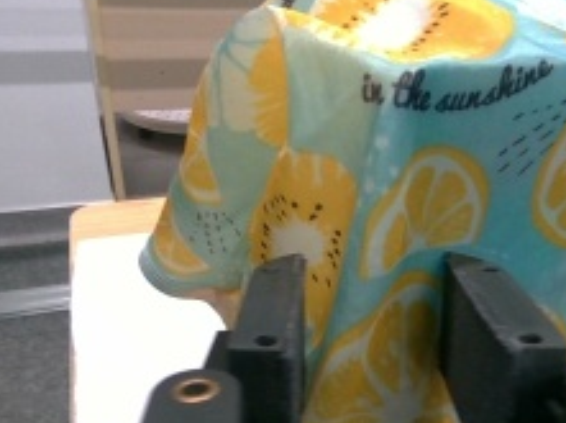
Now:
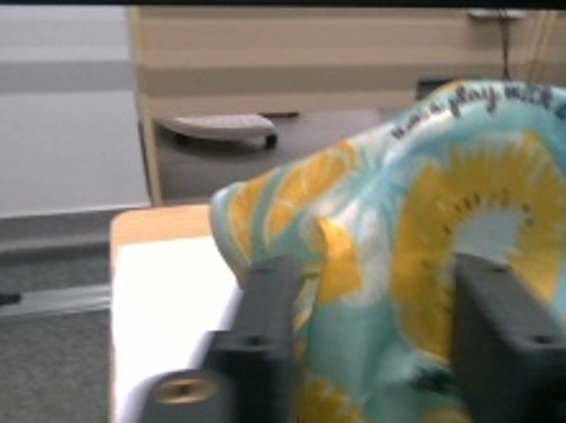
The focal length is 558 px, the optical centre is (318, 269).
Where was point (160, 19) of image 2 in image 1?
[119, 8]
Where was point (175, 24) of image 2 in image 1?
[136, 13]
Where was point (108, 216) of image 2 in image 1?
[68, 212]
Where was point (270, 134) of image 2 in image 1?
hidden
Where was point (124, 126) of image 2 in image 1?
[85, 120]
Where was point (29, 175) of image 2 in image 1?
out of view
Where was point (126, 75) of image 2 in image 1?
[86, 67]
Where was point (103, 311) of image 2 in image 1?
[65, 312]
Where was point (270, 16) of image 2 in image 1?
[234, 6]
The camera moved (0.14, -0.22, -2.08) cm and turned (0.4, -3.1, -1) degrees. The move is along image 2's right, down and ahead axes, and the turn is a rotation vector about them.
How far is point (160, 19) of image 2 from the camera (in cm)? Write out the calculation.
Match in image 1: (119, 8)
Lens distortion: small
Corrected for the turn = (119, 8) rotated by (-0.4, 3.1, 1) degrees = (157, 14)
Parallax in y = 14 - 19 = -5 px, too small to triangulate
Depth by eye ≈ 135.2 cm
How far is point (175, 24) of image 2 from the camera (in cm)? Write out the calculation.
Match in image 1: (136, 13)
Lens distortion: small
Corrected for the turn = (136, 13) rotated by (-0.4, 3.1, 1) degrees = (174, 19)
Parallax in y = 19 - 24 = -5 px, too small to triangulate
Depth by eye ≈ 137.1 cm
